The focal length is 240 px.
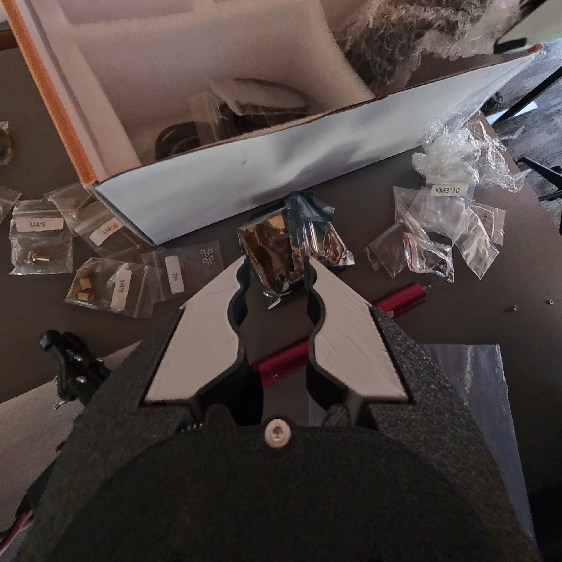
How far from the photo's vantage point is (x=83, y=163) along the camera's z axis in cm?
11.0

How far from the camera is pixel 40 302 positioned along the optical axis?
17.3cm

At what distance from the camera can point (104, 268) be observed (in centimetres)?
18.2

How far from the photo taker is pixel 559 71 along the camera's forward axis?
1483 mm

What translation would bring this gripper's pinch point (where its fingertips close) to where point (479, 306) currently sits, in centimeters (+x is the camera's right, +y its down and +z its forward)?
(19.4, 3.9, 7.8)

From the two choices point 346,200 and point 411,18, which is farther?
point 346,200

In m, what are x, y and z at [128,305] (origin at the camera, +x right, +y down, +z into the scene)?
(-0.116, 0.019, 0.180)

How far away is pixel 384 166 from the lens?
24.4cm

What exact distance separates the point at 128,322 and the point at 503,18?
308 millimetres

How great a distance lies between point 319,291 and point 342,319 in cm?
1.9

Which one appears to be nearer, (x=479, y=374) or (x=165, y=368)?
(x=165, y=368)

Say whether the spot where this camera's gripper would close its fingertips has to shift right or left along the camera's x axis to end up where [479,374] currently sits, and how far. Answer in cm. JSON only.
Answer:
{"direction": "right", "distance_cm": 18.2}

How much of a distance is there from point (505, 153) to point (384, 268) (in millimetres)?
217

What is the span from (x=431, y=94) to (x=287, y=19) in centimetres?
12.2

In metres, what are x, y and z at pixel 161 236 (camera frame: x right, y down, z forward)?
(-0.092, -0.034, 0.183)

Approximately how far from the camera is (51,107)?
0.369 feet

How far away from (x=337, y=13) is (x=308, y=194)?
0.16 meters

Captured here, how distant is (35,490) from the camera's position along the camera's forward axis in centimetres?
11.7

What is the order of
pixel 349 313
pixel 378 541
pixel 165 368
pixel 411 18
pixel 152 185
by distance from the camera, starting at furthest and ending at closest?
pixel 411 18 > pixel 152 185 > pixel 349 313 > pixel 165 368 > pixel 378 541

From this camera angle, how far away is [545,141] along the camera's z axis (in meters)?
1.83

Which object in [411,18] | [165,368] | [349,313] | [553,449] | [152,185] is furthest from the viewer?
[553,449]

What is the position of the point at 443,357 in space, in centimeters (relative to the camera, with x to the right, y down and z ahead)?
(14.8, 7.0, 21.4)

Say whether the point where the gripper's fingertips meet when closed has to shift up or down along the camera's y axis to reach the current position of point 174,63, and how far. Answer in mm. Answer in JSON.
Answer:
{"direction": "up", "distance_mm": 143}

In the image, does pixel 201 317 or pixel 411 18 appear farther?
pixel 411 18

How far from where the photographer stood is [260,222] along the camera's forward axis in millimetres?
187

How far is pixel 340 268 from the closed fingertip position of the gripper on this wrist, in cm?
6.6

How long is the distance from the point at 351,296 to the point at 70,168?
0.24 metres
